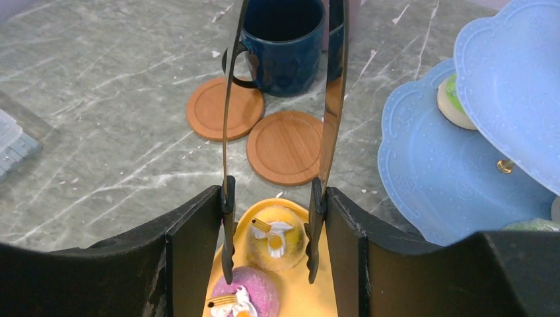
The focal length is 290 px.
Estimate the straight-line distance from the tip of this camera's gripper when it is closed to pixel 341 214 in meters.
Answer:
0.05

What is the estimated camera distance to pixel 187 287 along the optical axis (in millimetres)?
97

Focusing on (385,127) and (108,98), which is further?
(108,98)

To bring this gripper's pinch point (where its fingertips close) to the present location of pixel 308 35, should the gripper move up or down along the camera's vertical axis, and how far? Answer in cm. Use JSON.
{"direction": "up", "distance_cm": 13.3}

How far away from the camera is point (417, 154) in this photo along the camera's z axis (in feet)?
0.96

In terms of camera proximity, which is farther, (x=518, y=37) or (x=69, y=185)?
(x=69, y=185)

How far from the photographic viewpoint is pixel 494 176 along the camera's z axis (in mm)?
281

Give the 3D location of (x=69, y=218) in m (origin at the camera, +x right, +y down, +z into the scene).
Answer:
(-0.214, 0.061, 0.282)

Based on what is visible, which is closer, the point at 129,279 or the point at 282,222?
the point at 129,279

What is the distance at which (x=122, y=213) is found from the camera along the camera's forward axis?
282 millimetres

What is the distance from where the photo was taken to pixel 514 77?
212 mm

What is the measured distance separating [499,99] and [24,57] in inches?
21.93

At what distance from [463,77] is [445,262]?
0.20 metres

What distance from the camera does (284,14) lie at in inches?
12.83

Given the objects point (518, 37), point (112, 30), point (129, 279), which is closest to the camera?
point (129, 279)

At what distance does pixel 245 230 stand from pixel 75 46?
36.7cm

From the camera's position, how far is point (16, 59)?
391 millimetres

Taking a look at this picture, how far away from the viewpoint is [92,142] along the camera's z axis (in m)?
0.32

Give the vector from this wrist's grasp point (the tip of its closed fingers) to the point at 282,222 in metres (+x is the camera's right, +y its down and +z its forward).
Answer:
(0.003, 0.035, 0.089)

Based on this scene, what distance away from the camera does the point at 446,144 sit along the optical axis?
11.76 inches

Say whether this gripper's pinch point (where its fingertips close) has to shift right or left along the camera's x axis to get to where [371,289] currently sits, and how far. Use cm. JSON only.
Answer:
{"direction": "right", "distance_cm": 2.7}

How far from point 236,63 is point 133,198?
0.669 feet

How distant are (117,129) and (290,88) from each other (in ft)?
0.67

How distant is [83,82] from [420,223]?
426 mm

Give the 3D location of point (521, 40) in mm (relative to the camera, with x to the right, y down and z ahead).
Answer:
(185, -91, 222)

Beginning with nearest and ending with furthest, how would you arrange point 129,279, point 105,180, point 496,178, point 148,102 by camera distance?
point 129,279, point 496,178, point 105,180, point 148,102

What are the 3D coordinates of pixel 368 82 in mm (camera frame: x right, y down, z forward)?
(101, -90, 347)
